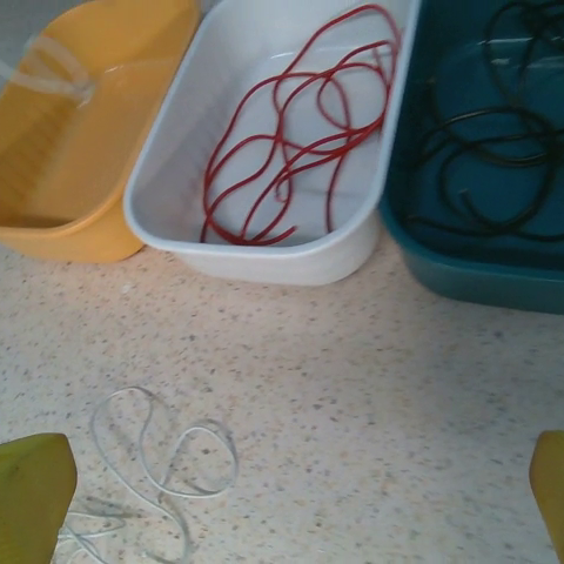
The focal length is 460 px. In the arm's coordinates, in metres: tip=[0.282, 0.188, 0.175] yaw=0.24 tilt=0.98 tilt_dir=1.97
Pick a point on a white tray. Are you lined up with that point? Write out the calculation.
White tray: pixel (270, 252)
Spot straight below the gripper: (379, 505)
Error right in the picture ≈ -0.038 m
Error up in the picture ≈ 0.115 m
Picture right, in the arm's axes = (cos(yaw), sin(yaw)) = (cos(0.24), sin(0.24)) = (0.971, 0.238)
Picture up, in the arm's axes = (-sin(yaw), cos(yaw)) = (-0.238, 0.971)
Move = error right × picture right + error up × picture up = -0.038 × (0.971, 0.238) + 0.115 × (-0.238, 0.971) = (-0.064, 0.103) m
New position = tip + move = (0.282, 0.188) + (-0.064, 0.103) = (0.218, 0.291) m
Length of the move = √((-0.064)² + 0.103²) = 0.121 m
Lined up (within 0.02 m)? 0.121 ≥ 0.02, so no
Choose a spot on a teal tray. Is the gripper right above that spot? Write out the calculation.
Teal tray: pixel (528, 288)
Spot straight below the gripper: (379, 505)
Error right in the picture ≈ 0.083 m
Error up in the picture ≈ 0.087 m
Picture right, in the arm's axes = (cos(yaw), sin(yaw)) = (cos(0.24), sin(0.24)) = (0.971, 0.238)
Picture up, in the arm's axes = (-sin(yaw), cos(yaw)) = (-0.238, 0.971)
Move = error right × picture right + error up × picture up = 0.083 × (0.971, 0.238) + 0.087 × (-0.238, 0.971) = (0.060, 0.104) m
New position = tip + move = (0.282, 0.188) + (0.060, 0.104) = (0.342, 0.292) m
Length of the move = √(0.060² + 0.104²) = 0.120 m
Lined up (within 0.02 m)? 0.120 ≥ 0.02, so no
